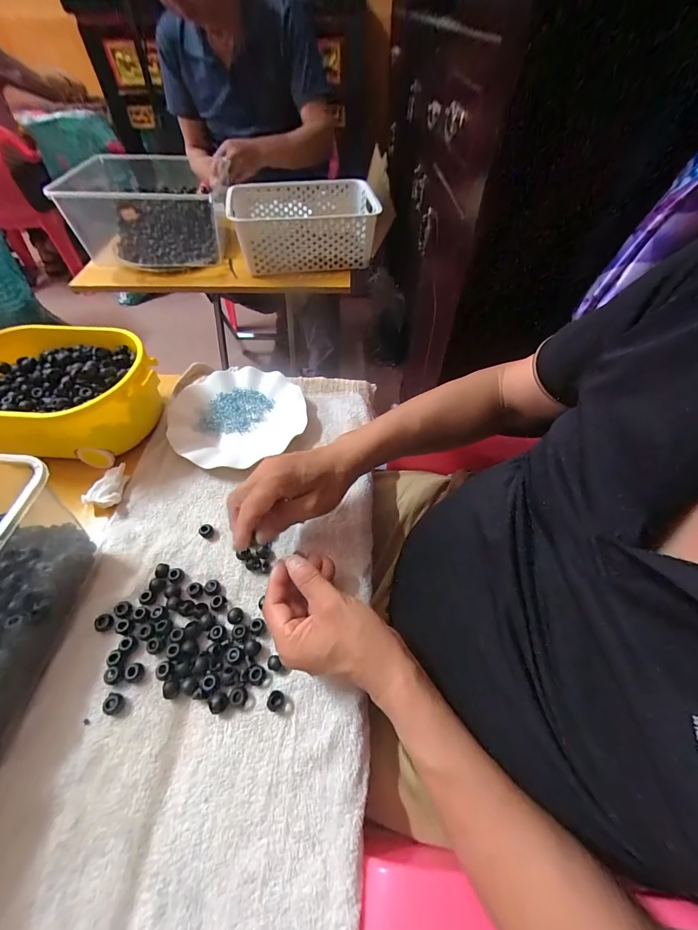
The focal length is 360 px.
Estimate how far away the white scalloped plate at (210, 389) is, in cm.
50.7
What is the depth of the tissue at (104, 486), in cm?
43.0
